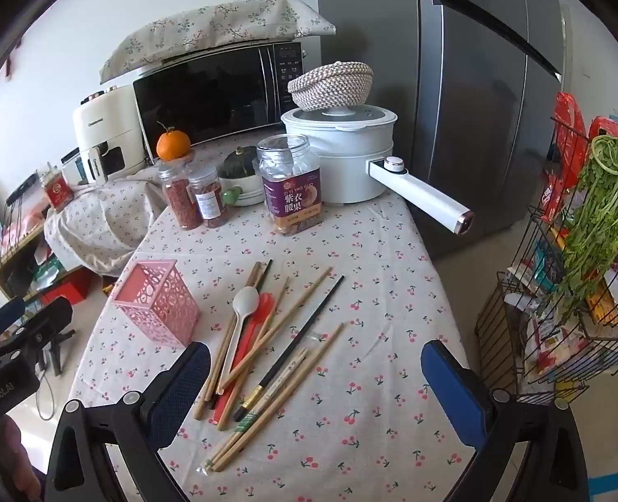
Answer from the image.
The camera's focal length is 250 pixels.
### how far away is the white spoon at column 244, row 307 from the camera in this shot
Answer in m.
0.320 m

### What's the range from the camera to the long handle at column 422, row 192? Answer in m.
0.347 m

### Report the depth value at the point at column 168, row 396. Answer in m.
0.063 m

### Say which is more distant from the camera: the pink perforated utensil holder at column 156, row 303 or the black chopstick at column 312, row 323.
the black chopstick

### What's the distance from my viewpoint to the nut jar at column 291, row 184? Answer in m.
0.390 m

### What's the length of the vector from the white spoon at column 244, row 307 to the nut jar at column 291, row 184? Answer in m.
0.200 m

### how far away is the point at column 204, row 263 from the camera in this shot
Answer in m.
0.416 m

